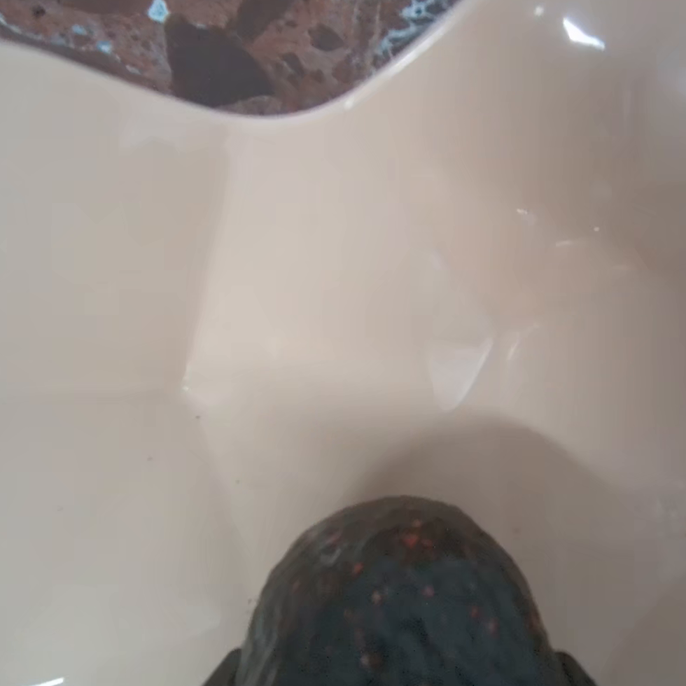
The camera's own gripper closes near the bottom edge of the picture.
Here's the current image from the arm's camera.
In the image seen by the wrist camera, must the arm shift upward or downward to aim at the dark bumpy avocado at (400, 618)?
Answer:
up
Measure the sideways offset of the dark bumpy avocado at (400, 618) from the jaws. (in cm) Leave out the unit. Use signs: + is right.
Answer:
0.2
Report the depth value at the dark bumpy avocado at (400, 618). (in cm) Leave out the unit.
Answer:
6.7
